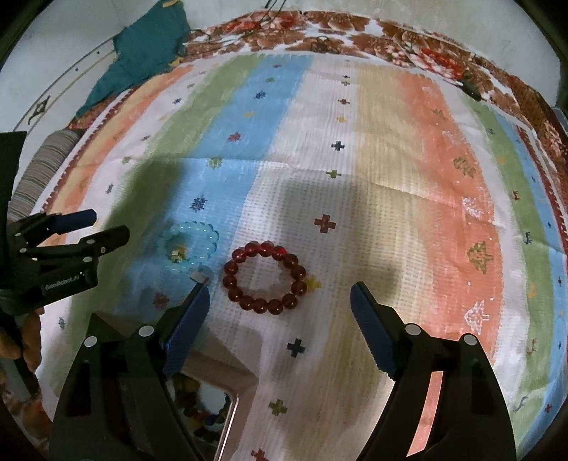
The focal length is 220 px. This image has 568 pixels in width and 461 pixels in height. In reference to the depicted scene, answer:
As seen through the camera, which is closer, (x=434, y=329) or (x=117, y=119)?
(x=434, y=329)

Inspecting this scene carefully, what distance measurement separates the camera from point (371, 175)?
0.736ft

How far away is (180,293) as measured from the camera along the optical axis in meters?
0.19

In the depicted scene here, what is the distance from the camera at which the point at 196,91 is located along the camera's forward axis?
36.4cm

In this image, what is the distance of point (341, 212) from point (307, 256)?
0.06m

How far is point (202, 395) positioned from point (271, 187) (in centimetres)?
22.0

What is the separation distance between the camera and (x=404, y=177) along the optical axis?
219 millimetres

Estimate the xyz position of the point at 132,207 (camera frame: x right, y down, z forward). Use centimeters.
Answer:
(-20.6, -3.4, 24.5)

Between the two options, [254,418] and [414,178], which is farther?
[414,178]

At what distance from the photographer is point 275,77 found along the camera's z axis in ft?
1.15

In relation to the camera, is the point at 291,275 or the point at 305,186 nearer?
the point at 291,275

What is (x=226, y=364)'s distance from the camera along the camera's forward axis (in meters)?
0.16

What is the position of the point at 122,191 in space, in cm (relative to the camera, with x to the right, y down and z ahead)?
(-24.1, -6.0, 25.9)

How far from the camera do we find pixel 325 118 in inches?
10.91

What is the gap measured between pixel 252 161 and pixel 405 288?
0.705 feet

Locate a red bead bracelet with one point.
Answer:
(265, 277)

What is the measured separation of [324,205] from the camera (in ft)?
0.70

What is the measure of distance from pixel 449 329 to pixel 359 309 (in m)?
0.14
